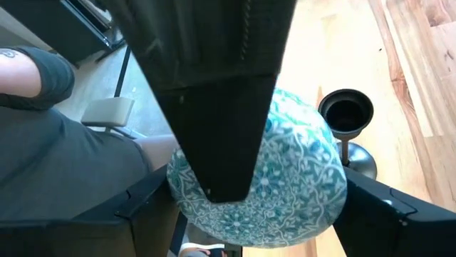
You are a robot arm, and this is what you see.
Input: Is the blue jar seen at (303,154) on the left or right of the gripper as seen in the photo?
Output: right
